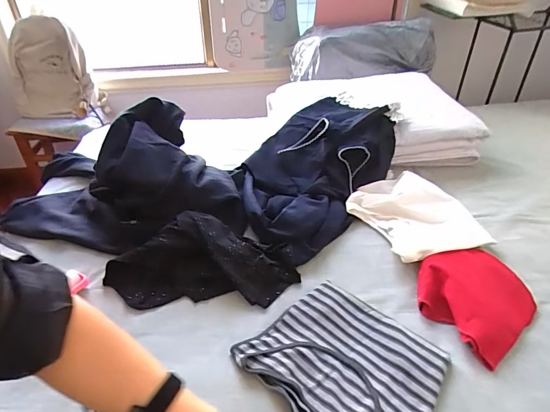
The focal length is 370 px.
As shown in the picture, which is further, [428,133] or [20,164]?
[20,164]

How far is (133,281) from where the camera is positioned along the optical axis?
25.85 inches

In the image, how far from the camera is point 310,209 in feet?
2.619

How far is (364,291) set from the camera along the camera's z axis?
678 millimetres

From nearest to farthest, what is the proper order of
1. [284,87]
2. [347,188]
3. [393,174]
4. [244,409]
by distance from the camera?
[244,409]
[347,188]
[393,174]
[284,87]

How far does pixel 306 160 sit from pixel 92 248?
539 millimetres

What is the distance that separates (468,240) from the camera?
757 mm

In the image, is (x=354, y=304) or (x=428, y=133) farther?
(x=428, y=133)

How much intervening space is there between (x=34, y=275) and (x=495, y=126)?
1.549 meters

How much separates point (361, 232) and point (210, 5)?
1.203 meters

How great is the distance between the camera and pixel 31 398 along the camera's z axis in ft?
1.622

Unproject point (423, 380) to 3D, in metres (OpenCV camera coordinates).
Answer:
(0.203, 0.241, 0.527)

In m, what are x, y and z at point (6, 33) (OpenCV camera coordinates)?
(-1.192, -0.765, 1.521)

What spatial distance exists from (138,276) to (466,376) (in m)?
0.546

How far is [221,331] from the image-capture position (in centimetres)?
59.3

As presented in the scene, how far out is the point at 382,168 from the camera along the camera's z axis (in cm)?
98.8

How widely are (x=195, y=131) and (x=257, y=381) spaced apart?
3.516ft

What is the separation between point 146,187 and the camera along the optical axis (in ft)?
2.483

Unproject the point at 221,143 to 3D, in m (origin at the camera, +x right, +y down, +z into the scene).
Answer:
(-0.211, -0.246, 1.431)

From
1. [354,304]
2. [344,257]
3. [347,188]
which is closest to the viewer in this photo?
[354,304]

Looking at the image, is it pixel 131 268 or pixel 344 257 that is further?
pixel 344 257

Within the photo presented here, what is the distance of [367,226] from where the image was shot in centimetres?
82.6

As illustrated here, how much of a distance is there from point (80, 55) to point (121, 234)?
1.169 metres
